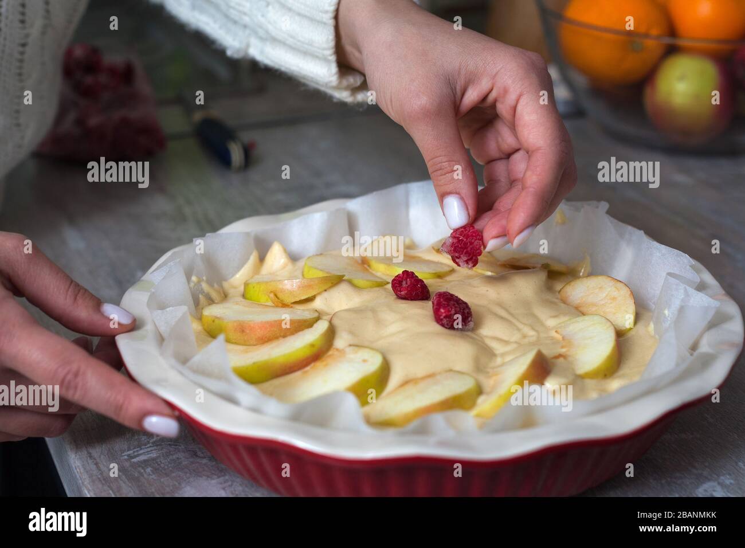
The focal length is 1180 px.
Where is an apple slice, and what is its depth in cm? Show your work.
Location: (334, 376)
Endpoints: (259, 389), (387, 365)
Span in the image = √((387 - 259)² + (389 - 365)²) = 130 px
Physical span ≈ 5.9 cm
Distance = focal length · physical span / span in the image = 1180 · 5.9 / 130 = 53.6 cm
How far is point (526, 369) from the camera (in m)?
0.52
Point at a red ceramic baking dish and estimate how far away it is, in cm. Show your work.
Location: (416, 451)
Endpoints: (130, 376), (702, 398)
Span in the image = √((702 - 130)² + (398 - 376)²) = 572 px
Physical span ≈ 24.0 cm
Distance = focal length · physical span / span in the image = 1180 · 24.0 / 572 = 49.5 cm
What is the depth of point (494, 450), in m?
0.47
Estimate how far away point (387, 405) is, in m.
0.52
